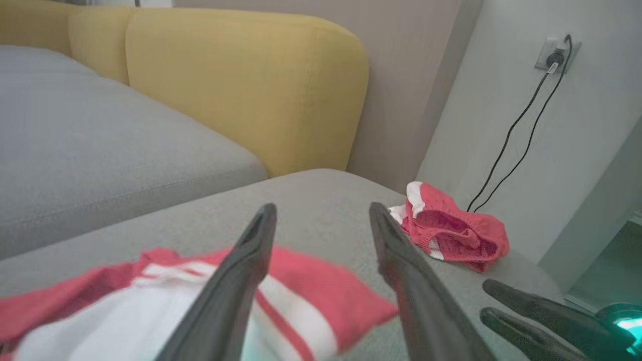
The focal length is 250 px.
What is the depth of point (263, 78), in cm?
59.1
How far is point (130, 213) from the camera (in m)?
0.39
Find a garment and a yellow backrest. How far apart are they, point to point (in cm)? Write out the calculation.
Garment: pixel (460, 236), depth ≈ 29.1 cm
Yellow backrest: pixel (259, 71), depth ≈ 59.3 cm
Gap across the image ≈ 46.9 cm
Depth gap = 59.3 − 29.1 = 30.2 cm
Distance = √(gap across the image² + depth gap²) = √(46.9² + 30.2²) = 55.8 cm
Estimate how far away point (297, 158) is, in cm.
65.3
